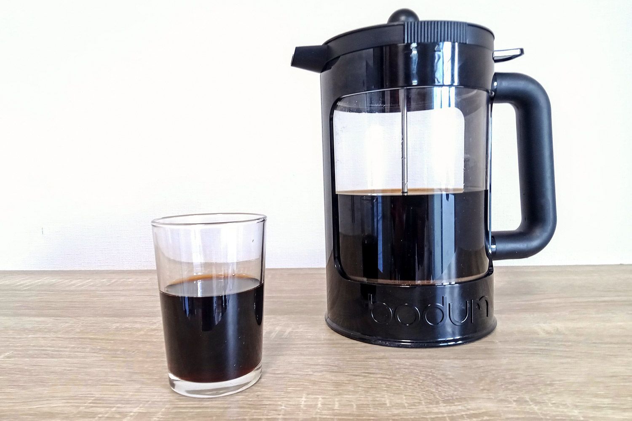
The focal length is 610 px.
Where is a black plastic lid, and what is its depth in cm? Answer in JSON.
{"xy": [394, 35], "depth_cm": 40.1}
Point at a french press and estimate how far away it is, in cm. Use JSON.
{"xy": [423, 178], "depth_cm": 44.4}
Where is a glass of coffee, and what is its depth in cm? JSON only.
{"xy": [211, 300], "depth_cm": 34.6}
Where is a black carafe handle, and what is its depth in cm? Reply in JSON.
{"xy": [528, 166], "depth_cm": 45.9}
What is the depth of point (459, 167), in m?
0.44
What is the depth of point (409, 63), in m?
0.40
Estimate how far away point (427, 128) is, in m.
0.44
